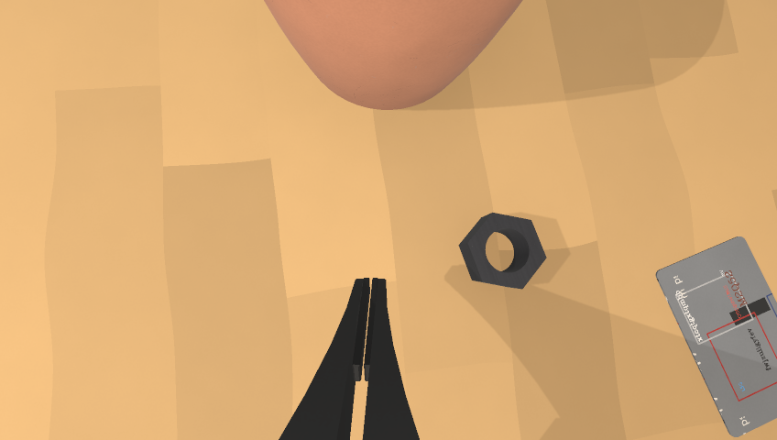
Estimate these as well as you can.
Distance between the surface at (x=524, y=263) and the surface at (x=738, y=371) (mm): 126
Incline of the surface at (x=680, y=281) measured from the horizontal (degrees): 0
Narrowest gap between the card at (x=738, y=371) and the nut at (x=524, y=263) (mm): 66
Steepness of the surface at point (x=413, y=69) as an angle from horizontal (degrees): 83
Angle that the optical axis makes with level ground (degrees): 82
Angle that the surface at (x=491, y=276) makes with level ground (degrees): 0
